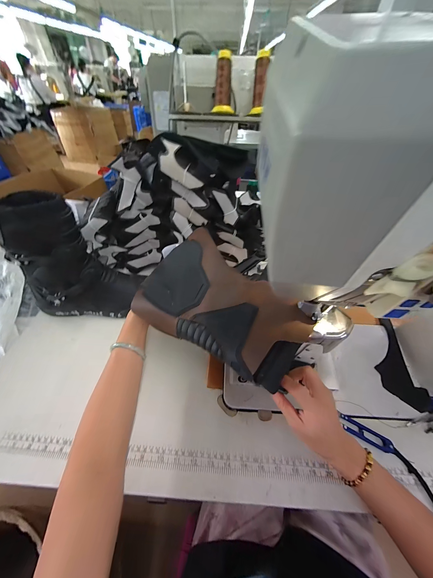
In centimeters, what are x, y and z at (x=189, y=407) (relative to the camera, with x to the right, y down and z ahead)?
(-4.8, 21.1, 38.1)

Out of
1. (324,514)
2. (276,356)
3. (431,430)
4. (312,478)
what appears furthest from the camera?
(324,514)

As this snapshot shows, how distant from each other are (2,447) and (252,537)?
464 millimetres

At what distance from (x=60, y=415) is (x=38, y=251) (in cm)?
30.0

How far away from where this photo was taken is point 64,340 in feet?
1.587

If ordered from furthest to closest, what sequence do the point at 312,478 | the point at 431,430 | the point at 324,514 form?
the point at 324,514
the point at 431,430
the point at 312,478

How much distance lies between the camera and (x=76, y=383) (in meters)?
0.429

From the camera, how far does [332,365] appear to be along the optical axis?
1.409 ft

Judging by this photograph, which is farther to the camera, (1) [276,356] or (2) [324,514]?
(2) [324,514]

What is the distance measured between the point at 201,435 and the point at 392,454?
303mm

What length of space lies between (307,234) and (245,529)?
0.567 metres

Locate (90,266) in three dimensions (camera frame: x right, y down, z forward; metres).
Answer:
(-0.270, -0.048, 0.460)

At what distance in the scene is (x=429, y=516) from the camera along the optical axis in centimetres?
25.4

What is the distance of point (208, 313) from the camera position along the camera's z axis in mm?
307

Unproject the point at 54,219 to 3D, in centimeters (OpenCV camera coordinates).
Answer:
(-28.0, -12.1, 37.1)

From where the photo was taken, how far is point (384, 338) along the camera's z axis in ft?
1.532

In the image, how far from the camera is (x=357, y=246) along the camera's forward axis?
4.96 inches

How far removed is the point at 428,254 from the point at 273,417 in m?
0.348

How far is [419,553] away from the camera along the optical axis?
240mm

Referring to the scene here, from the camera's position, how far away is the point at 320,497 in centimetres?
30.3

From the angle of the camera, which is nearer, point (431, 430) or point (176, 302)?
point (176, 302)

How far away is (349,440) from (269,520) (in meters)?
0.299

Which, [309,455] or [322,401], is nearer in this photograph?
[322,401]
